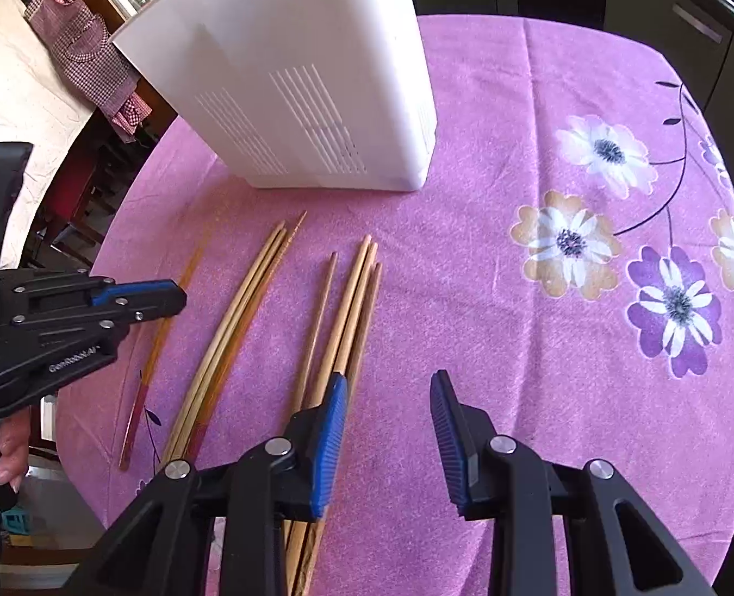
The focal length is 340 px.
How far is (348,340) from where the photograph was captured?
165 mm

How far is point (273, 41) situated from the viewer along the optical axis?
0.324 feet

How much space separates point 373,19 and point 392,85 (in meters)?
0.032

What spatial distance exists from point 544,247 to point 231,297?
0.185 metres

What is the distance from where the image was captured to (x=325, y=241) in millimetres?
194

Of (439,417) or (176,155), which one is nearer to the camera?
(439,417)

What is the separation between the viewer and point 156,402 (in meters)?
0.194

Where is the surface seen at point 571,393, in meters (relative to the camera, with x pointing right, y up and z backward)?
(0.092, -0.043, -0.126)

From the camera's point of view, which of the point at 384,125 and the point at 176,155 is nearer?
the point at 384,125

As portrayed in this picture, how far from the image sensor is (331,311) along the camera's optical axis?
6.94 inches

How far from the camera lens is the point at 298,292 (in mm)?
187

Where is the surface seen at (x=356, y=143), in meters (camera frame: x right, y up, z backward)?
(-0.006, 0.077, -0.154)

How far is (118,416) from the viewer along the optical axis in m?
0.202

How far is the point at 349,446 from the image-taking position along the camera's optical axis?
0.149 m

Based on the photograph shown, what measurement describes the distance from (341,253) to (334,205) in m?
0.036

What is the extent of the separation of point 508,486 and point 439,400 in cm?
4.3

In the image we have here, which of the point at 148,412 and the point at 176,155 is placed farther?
the point at 176,155

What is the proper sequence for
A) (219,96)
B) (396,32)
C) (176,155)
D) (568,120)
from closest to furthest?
(396,32) → (219,96) → (568,120) → (176,155)

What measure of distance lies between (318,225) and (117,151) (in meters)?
2.341

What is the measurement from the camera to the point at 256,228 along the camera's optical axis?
0.706 ft

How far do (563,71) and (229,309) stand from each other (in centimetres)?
31.2

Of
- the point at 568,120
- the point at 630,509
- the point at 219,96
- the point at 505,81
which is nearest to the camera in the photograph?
the point at 630,509

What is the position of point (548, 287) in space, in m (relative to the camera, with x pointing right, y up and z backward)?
(0.088, 0.006, -0.146)
